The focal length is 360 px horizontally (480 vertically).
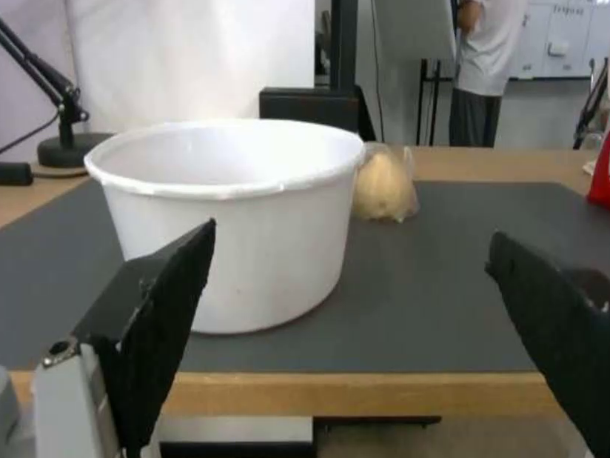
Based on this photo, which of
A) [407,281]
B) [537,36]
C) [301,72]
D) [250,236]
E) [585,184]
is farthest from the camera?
[537,36]

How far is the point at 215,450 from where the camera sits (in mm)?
1154

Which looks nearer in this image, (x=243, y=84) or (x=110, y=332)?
(x=110, y=332)

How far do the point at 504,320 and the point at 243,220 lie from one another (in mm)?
226

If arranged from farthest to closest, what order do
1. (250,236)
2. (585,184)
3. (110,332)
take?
(585,184)
(250,236)
(110,332)

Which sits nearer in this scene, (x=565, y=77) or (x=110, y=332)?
(x=110, y=332)

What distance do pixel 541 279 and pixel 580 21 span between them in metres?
3.646

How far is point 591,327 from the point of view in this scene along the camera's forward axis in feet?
0.264

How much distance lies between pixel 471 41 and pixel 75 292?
2298 mm

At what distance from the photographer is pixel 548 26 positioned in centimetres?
278.6

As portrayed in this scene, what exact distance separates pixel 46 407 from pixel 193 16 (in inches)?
33.89

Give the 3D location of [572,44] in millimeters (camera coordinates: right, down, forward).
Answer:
(2165, -1117, 2816)

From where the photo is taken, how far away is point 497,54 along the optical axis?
2070mm

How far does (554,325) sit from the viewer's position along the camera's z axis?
9.4 centimetres

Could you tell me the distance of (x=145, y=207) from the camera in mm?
244

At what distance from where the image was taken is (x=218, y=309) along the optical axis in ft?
0.894

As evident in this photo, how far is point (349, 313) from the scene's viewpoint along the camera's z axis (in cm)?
31.0

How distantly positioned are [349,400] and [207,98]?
0.730 m

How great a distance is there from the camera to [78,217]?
473 mm

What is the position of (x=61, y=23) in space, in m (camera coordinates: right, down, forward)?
(-0.515, -0.327, 0.795)

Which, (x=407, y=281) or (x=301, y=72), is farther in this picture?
(x=301, y=72)

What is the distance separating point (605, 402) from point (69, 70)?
0.986 metres

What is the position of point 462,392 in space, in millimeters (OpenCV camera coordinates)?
(114, 89, 252)
